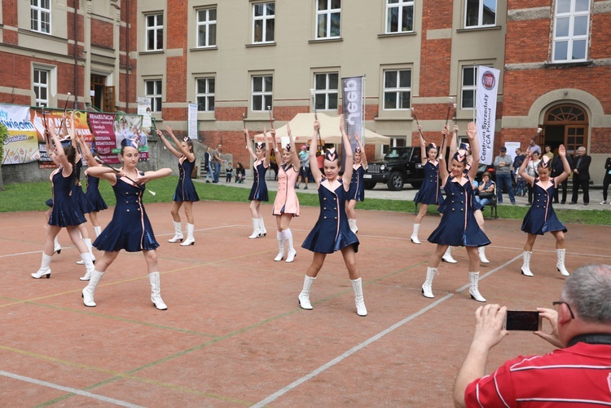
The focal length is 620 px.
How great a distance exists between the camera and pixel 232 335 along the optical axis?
6383 millimetres

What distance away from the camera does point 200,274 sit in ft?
31.5

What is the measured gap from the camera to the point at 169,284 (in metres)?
8.86

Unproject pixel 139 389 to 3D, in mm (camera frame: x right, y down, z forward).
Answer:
(-1289, 1441, 4832)

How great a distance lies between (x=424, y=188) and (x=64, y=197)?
27.1 feet

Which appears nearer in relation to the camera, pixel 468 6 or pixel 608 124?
pixel 608 124

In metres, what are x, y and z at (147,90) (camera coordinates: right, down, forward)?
(-10.22, -7.37, 40.31)

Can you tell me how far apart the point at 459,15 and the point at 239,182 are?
13934mm

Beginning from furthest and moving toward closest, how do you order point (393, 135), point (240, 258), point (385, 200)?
point (393, 135) > point (385, 200) > point (240, 258)

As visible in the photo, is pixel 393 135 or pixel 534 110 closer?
pixel 534 110

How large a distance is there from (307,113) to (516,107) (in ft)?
37.9

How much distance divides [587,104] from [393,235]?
52.2 feet

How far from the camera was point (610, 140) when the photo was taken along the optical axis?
26.4 metres

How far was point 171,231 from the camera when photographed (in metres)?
14.7

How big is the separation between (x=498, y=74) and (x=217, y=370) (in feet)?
62.0

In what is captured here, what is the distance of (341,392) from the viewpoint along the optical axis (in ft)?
16.1

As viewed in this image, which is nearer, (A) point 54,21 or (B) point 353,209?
(B) point 353,209

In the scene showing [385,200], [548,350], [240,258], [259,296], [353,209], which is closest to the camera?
[548,350]

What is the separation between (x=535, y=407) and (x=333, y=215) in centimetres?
533

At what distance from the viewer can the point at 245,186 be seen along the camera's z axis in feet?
97.9

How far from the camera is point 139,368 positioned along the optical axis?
532 cm

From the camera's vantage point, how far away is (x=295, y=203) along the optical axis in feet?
37.1

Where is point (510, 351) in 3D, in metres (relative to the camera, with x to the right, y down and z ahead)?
(2.03, 1.45, 6.14)
